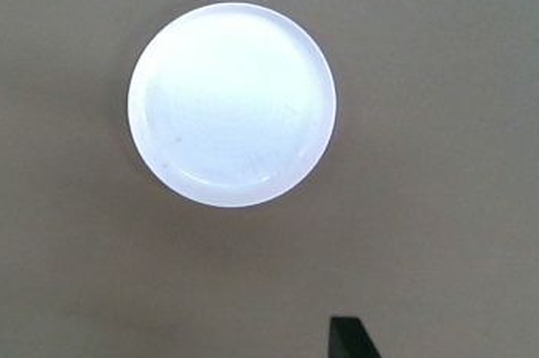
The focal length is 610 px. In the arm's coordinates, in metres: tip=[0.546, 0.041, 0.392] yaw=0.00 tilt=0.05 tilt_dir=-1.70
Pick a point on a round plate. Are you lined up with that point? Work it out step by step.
Round plate: pixel (231, 89)
Where the gripper would land: (185, 107)
Error right in the picture: about 0.043 m
Error up in the picture: about 0.016 m
Picture right, in the arm's axes = (cos(yaw), sin(yaw)) = (cos(0.00), sin(0.00)) = (1.000, 0.000)
Picture up, in the arm's axes = (-sin(yaw), cos(yaw)) = (0.000, 1.000)
Move = error right * picture right + error up * picture up = 0.043 * (1.000, 0.000) + 0.016 * (0.000, 1.000) = (0.043, 0.016) m
Goal = tip + move = (0.546, 0.041) + (0.043, 0.016) = (0.589, 0.057) m
Length of the move = sqrt(0.043^2 + 0.016^2) = 0.046 m
Lined up (within 0.02 m)? 0.046 >= 0.02, so no
